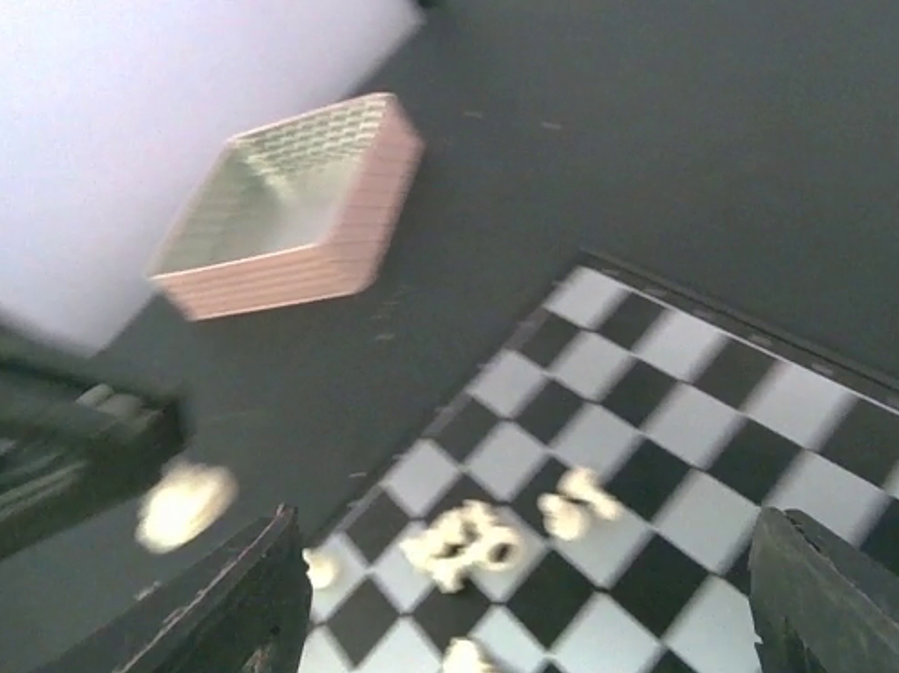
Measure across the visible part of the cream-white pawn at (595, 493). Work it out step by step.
Physical size ≈ 2.7 cm
Edge pixels: (566, 474), (620, 510)
Size in the image = √((620 − 566)² + (510 − 474)²) = 65 px
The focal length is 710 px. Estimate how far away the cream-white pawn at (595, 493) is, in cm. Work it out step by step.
Depth = focal length × physical size ÷ size in the image = 710 × 2.7 ÷ 65 = 29.5 cm
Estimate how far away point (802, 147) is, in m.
0.41
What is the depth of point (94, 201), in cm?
62.6
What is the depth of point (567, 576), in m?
0.29
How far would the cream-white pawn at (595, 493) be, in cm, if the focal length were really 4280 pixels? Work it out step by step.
Depth = focal length × physical size ÷ size in the image = 4280 × 2.7 ÷ 65 = 177.8 cm
